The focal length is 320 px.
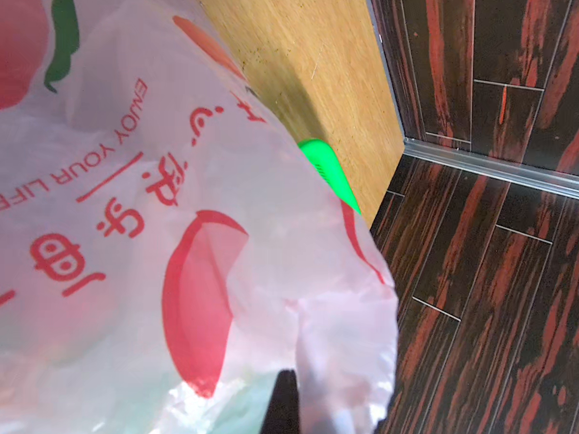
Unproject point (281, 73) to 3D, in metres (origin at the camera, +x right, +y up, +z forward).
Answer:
(-0.009, 0.169, 0.401)

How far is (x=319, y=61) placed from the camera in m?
0.455

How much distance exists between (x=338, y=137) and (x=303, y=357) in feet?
1.642

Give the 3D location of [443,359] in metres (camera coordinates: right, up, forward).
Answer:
(0.335, -0.288, 0.708)

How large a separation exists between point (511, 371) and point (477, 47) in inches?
22.91

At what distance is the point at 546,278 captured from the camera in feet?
2.214

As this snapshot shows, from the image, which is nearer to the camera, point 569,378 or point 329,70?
point 329,70

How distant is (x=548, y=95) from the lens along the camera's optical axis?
0.521 m

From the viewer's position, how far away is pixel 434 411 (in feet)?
2.255

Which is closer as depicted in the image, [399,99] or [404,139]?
[399,99]

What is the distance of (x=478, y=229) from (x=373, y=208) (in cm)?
24.5

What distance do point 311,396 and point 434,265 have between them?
77.6cm

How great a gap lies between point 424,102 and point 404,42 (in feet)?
0.541

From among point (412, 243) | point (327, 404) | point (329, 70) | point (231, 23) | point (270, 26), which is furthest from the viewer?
point (412, 243)

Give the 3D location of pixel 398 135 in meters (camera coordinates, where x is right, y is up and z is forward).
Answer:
(0.274, 0.191, 0.798)

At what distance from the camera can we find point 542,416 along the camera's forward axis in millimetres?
613

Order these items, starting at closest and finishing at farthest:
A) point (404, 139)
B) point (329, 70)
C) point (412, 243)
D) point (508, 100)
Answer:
point (329, 70)
point (508, 100)
point (412, 243)
point (404, 139)

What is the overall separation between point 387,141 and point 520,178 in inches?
12.69

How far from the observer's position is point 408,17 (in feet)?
1.710

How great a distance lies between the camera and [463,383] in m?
0.680

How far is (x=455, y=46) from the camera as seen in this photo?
0.526 metres

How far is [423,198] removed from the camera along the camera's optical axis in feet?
2.752

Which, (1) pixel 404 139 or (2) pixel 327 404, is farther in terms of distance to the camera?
(1) pixel 404 139
